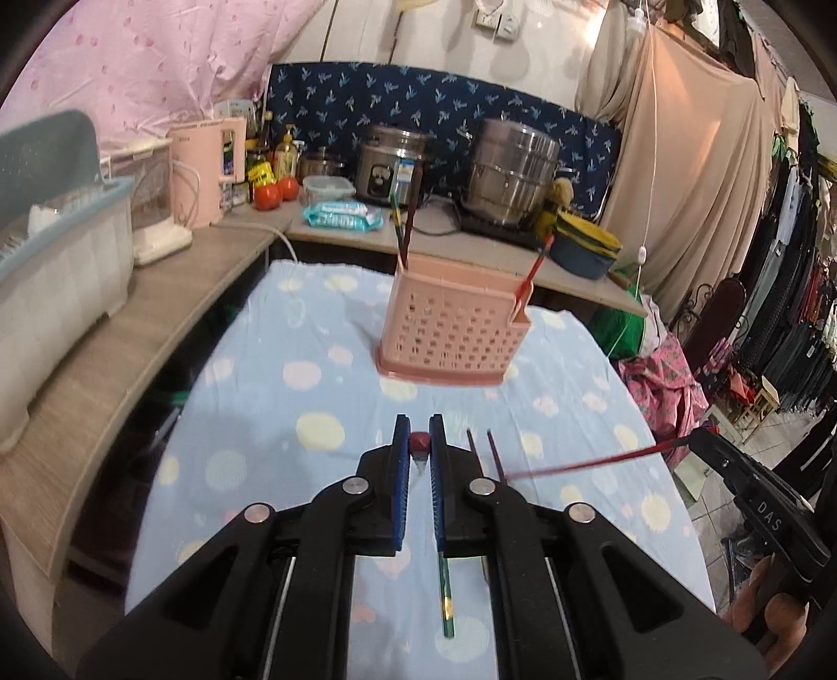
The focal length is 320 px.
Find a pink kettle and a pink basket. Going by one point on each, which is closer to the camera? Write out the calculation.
Pink kettle: pixel (210, 168), depth: about 51.1 cm
Pink basket: pixel (453, 335), depth: about 39.2 cm
Compare the depths: 39.2 < 51.1
Closer: pink basket
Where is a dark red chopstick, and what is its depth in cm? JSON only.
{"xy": [419, 442], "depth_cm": 11.8}
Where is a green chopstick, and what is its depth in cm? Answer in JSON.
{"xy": [445, 591], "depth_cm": 21.7}
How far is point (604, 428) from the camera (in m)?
0.425
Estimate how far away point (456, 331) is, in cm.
38.5
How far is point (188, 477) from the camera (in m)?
0.235
